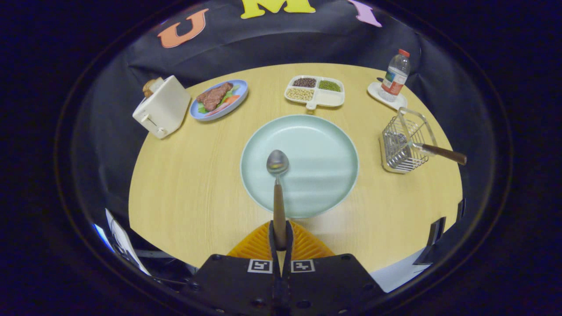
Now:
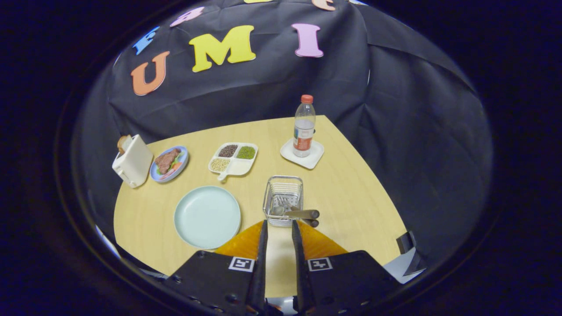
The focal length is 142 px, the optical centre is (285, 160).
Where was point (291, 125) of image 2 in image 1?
[361, 72]
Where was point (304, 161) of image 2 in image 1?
[394, 105]
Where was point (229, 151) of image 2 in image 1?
[307, 82]
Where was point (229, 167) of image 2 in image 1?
[315, 97]
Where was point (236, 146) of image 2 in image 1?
[314, 79]
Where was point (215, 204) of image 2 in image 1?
[310, 139]
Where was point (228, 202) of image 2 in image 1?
[330, 136]
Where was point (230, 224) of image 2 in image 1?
[340, 166]
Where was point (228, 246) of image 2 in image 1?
on the gripper
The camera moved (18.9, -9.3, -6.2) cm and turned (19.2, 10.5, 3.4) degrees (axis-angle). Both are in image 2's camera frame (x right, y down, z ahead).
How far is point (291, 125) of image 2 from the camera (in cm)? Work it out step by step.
Match in image 1: (361, 72)
Lens distortion: too large to triangulate
Depth ≈ 66.8 cm
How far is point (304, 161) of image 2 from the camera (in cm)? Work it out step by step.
Match in image 1: (394, 105)
Lens distortion: too large to triangulate
Depth ≈ 46.2 cm
